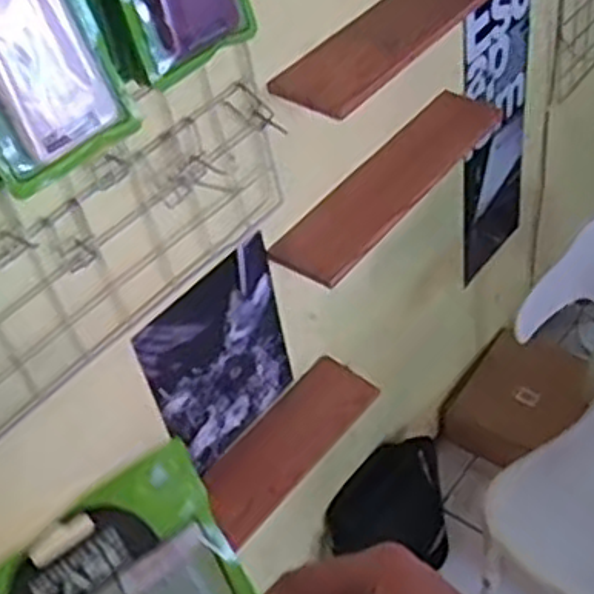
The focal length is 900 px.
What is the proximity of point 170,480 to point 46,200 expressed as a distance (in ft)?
1.589

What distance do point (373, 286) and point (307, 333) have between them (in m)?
0.410

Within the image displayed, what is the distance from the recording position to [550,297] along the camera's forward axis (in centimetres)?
122.6

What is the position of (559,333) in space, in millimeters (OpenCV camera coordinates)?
(562, 77, 1885)

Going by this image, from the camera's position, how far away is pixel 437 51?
121.6 cm

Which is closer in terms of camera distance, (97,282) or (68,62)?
(68,62)

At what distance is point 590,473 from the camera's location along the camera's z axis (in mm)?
1260

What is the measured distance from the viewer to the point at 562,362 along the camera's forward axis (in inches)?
66.82

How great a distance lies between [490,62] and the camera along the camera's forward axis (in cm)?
135.1

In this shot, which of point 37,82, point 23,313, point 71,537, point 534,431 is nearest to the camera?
point 71,537

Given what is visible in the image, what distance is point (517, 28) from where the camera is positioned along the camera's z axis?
1.367 metres

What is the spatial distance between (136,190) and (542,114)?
3.225 feet

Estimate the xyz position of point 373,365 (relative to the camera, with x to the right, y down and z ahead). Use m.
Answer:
(0.143, 0.126, 1.668)

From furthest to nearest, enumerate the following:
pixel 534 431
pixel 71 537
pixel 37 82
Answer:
pixel 534 431
pixel 37 82
pixel 71 537

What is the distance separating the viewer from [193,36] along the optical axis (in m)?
0.693

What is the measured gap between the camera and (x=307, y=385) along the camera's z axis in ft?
4.123

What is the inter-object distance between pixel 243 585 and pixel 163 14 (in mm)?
442

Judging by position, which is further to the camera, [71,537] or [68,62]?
[68,62]

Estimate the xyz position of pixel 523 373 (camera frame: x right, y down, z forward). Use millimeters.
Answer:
(442, 148, 1721)

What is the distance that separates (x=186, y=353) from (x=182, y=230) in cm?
16.3

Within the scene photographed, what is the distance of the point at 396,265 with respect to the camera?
162.7 centimetres
